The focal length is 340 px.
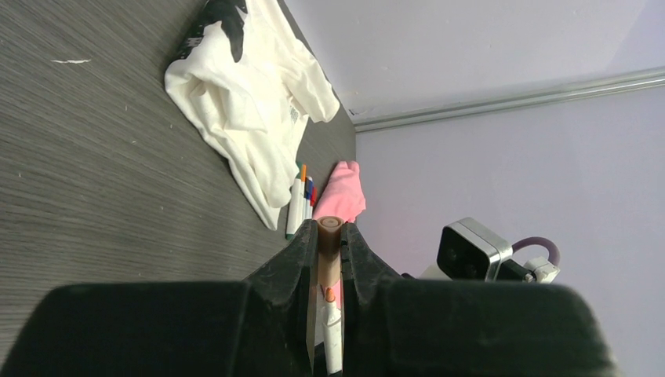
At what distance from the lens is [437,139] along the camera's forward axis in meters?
0.862

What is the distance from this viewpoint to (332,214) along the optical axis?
1.911 feet

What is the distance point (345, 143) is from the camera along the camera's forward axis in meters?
0.799

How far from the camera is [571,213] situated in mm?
711

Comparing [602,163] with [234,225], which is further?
[602,163]

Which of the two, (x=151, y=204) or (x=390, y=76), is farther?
(x=390, y=76)

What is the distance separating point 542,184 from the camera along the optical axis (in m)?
0.747

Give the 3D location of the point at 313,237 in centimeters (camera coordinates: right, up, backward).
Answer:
(-0.7, -1.8, -12.9)

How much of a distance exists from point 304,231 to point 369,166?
77.3 centimetres

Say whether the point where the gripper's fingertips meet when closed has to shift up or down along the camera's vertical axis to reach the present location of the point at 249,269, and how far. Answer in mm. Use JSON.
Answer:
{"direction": "down", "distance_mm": 68}

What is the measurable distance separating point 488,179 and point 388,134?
0.275 m

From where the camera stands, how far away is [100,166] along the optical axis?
0.727 ft

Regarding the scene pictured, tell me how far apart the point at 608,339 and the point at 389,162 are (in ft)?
1.867

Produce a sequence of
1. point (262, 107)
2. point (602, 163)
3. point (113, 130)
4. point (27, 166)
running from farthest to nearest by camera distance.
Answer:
1. point (602, 163)
2. point (262, 107)
3. point (113, 130)
4. point (27, 166)

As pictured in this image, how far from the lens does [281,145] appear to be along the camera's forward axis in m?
0.424

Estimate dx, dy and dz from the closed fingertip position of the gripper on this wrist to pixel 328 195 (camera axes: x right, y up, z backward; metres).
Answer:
(-0.005, 0.009, -0.444)

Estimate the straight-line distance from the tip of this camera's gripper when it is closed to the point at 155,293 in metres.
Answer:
0.117

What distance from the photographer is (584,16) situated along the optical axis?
0.607 metres

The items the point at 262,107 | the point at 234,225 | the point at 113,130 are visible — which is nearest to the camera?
the point at 113,130

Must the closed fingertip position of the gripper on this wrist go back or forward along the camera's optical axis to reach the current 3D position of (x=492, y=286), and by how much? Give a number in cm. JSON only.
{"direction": "back", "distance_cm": 11.5}

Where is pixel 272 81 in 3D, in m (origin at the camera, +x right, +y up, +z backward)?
(-0.075, 0.137, -0.426)

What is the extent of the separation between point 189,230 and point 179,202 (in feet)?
0.087

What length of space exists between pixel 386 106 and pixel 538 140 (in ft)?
1.197

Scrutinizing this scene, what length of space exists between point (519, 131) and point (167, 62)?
2.566 feet

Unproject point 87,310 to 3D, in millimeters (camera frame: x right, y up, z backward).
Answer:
(-24, -12, -33)

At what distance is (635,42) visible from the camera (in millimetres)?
666
